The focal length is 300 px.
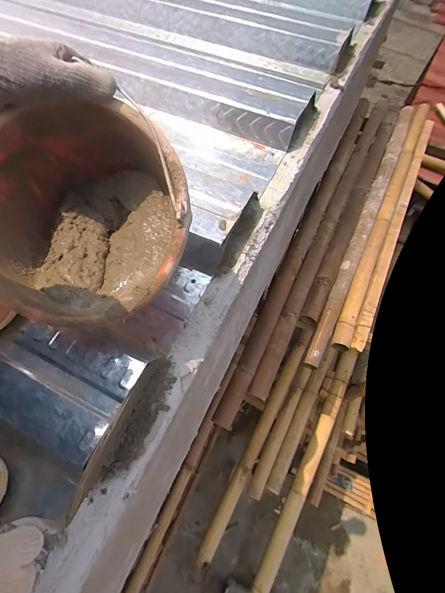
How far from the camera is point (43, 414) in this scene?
33.6 centimetres

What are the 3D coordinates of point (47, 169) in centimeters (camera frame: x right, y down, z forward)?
(-22.7, -16.5, 38.9)

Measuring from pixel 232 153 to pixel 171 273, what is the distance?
0.404 m

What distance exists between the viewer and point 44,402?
34.2 cm

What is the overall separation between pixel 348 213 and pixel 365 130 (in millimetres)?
578

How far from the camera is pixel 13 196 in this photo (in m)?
0.368

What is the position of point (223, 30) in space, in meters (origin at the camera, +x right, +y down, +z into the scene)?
(0.003, -0.687, 0.775)

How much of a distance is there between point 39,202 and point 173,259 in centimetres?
21.7

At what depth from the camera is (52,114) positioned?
0.333 m

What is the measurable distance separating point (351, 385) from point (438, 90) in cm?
191.1

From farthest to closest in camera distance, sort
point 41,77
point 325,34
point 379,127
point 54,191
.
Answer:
1. point 379,127
2. point 325,34
3. point 54,191
4. point 41,77

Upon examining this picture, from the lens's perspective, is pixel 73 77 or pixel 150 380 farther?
pixel 150 380

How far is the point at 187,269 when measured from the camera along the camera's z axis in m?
0.489

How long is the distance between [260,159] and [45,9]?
0.894 meters

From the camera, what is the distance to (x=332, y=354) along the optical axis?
145.5 centimetres

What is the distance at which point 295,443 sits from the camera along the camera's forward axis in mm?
1276

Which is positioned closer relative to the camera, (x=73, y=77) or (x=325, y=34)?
(x=73, y=77)

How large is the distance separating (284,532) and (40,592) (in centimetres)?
111.1

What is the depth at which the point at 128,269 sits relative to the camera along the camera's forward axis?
362 mm

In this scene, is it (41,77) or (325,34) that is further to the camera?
(325,34)

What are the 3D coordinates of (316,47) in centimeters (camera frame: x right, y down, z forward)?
(22.6, -59.9, 72.3)

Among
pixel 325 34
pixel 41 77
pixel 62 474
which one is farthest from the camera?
pixel 325 34

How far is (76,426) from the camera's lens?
0.335m
